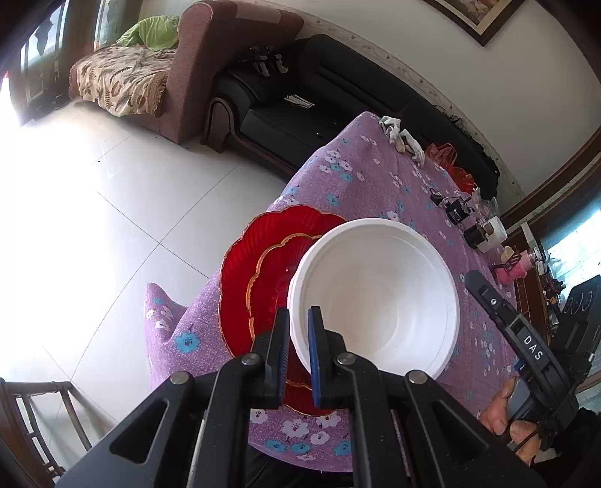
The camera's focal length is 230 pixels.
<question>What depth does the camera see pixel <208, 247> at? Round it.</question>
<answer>around 102 centimeters</answer>
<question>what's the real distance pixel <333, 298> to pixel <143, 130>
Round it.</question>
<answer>around 170 centimeters</answer>
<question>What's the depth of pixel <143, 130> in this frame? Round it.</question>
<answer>around 114 centimeters</answer>
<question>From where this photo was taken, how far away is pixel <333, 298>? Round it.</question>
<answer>around 18 centimeters</answer>
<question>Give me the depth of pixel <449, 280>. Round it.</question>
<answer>around 18 centimeters</answer>
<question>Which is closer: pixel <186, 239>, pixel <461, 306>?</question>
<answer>pixel <461, 306></answer>
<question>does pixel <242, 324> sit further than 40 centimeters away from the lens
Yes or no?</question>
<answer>no</answer>
